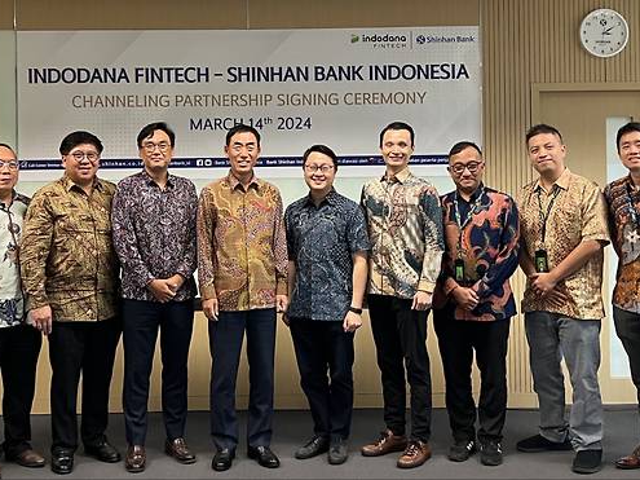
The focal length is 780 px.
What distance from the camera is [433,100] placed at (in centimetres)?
500

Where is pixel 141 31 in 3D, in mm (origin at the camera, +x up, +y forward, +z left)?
(1326, 4907, 1136)

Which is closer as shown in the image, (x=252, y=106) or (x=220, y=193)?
(x=220, y=193)

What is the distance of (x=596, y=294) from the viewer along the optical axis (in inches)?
148

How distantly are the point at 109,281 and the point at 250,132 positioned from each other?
984 millimetres

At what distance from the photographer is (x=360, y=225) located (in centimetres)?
375

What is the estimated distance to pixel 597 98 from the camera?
5118 millimetres

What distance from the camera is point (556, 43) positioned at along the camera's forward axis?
16.6 ft

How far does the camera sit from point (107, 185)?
12.5 feet

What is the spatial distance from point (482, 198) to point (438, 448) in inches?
52.2

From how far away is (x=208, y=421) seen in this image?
4.75 metres

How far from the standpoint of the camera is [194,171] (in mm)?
4920

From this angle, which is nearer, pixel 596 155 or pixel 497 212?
pixel 497 212

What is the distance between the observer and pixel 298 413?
16.2ft

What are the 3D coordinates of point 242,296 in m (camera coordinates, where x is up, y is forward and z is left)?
(-0.27, 3.67, 0.37)

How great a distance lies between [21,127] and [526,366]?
3.58 metres

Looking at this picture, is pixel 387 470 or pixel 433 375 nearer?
pixel 387 470

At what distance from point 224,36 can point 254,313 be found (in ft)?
6.78

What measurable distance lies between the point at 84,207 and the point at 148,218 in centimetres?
31

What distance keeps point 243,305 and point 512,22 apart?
8.87ft

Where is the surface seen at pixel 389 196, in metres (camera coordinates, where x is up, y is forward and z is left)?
(0.21, 3.80, -0.34)
